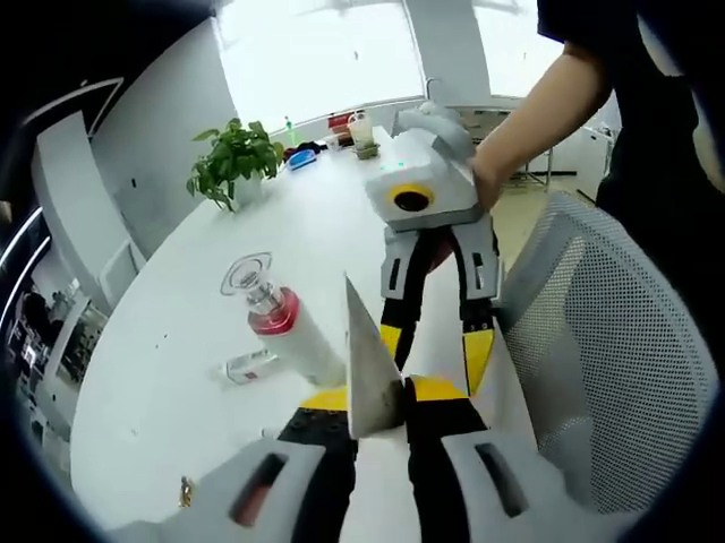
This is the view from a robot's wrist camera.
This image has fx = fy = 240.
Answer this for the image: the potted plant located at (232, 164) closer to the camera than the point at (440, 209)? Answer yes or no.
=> no
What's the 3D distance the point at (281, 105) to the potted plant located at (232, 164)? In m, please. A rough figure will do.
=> 1.68
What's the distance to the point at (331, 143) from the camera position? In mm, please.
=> 1110
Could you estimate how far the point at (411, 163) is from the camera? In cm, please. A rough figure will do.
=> 13
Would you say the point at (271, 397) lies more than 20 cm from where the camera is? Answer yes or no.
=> yes
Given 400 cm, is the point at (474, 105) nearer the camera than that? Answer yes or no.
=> yes
